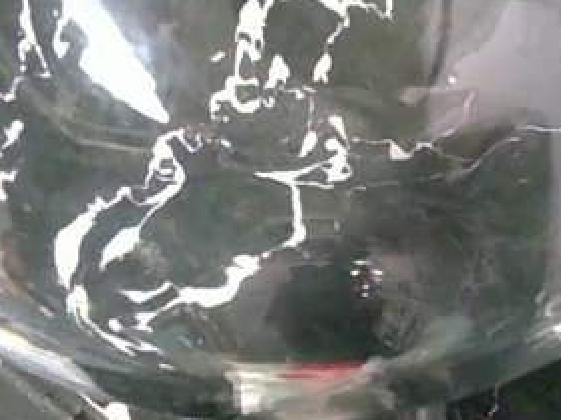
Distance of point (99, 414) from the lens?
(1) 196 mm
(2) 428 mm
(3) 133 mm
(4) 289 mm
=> 1
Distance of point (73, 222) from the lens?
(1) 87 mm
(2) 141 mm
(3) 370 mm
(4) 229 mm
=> 1
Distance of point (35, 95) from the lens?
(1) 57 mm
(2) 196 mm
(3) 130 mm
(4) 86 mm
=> 4
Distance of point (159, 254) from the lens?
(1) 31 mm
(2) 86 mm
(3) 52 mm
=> 2
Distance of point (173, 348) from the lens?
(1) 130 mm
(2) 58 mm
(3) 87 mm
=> 3
